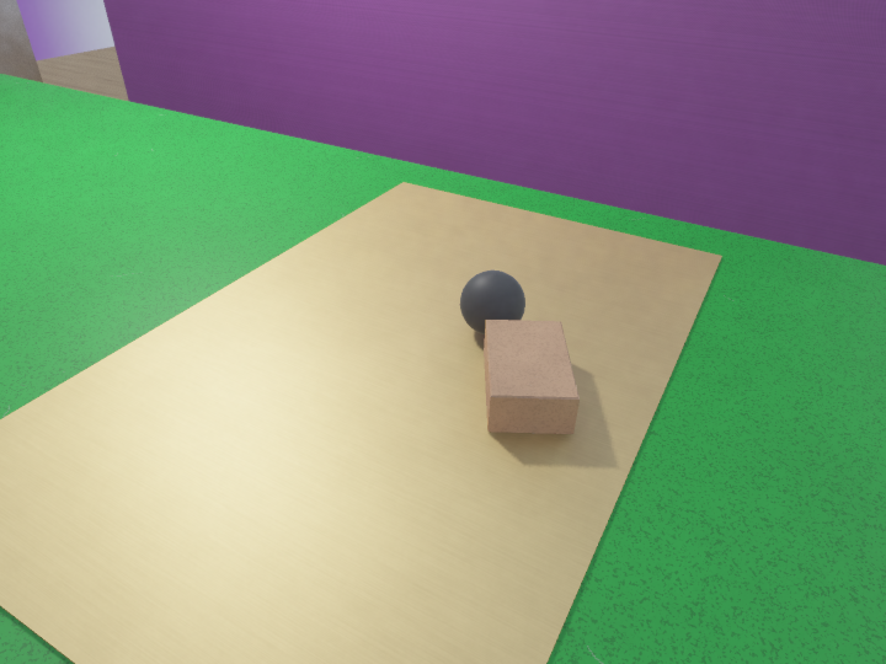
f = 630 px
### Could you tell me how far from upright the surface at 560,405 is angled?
1°

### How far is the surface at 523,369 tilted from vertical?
90°

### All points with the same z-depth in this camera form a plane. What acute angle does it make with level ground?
56°

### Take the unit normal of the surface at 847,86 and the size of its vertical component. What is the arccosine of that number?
90°

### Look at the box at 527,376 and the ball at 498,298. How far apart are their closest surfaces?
0.4 centimeters

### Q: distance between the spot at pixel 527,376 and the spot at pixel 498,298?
6.3 centimeters

